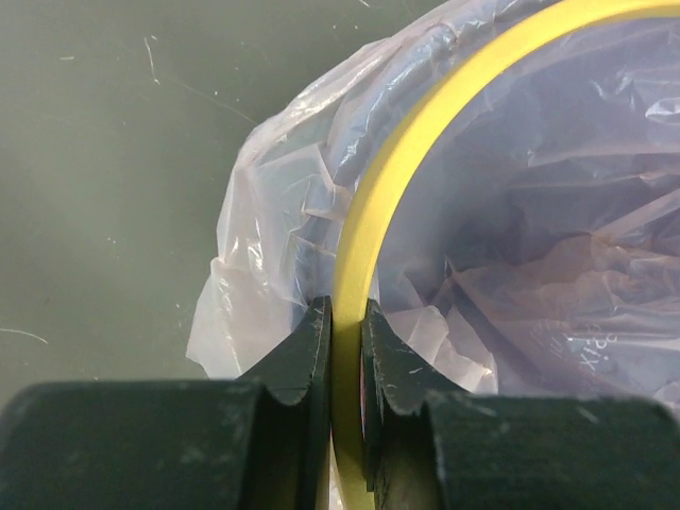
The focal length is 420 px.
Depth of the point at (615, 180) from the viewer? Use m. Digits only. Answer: 0.244
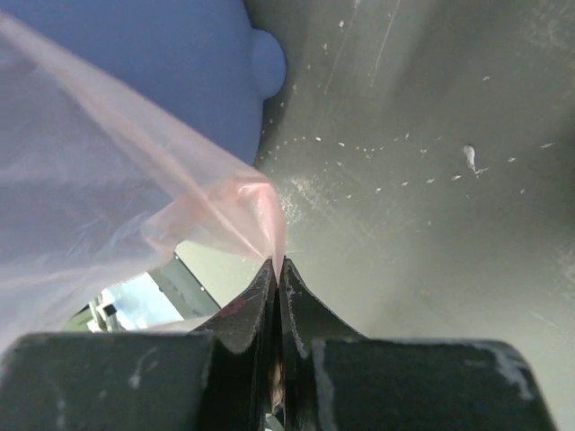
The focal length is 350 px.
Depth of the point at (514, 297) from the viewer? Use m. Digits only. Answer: 0.157
